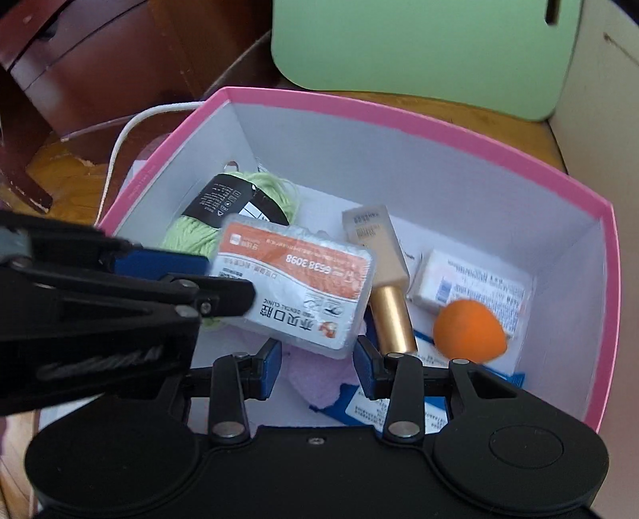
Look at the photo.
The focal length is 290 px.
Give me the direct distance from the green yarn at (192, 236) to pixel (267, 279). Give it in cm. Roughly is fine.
about 6 cm
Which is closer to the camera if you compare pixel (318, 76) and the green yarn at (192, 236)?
the green yarn at (192, 236)
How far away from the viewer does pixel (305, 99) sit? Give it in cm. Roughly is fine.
about 16 cm
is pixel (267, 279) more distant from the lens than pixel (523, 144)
no
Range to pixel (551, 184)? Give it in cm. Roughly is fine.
about 12 cm
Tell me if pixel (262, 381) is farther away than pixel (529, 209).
no
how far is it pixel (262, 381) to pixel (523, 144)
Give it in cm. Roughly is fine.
about 37 cm
